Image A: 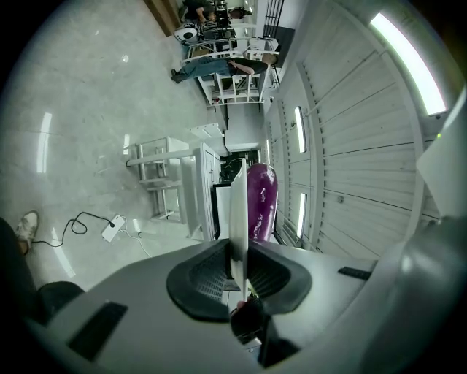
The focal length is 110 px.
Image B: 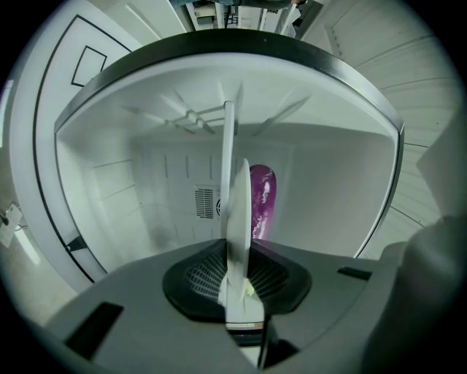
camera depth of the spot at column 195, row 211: 0.28 m.
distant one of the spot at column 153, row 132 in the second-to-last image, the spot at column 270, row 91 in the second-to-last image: The spot at column 270, row 91 in the second-to-last image.
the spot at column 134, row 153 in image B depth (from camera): 0.20 m.
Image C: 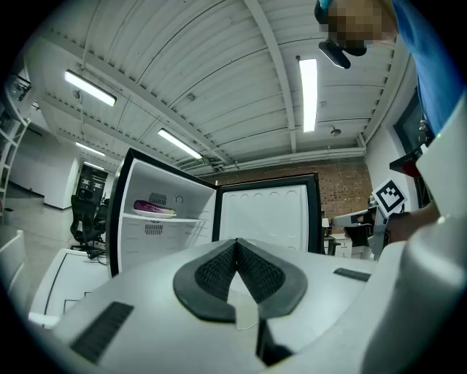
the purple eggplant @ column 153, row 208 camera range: 0.34 m.
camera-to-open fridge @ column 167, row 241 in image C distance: 0.48 m.
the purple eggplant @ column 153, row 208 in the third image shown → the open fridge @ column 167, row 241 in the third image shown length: 0.26 m.
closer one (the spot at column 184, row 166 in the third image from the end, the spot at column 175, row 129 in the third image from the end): The spot at column 184, row 166 in the third image from the end.
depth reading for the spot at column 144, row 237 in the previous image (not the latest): 0.24 m.
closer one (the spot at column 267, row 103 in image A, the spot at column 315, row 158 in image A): The spot at column 315, row 158 in image A.
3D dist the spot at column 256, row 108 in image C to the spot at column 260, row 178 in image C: 1.90 m.
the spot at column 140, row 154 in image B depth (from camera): 0.22 m.
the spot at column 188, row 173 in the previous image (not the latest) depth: 0.25 m.
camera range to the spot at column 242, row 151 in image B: 0.24 m.
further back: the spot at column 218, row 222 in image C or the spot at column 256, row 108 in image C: The spot at column 256, row 108 in image C.
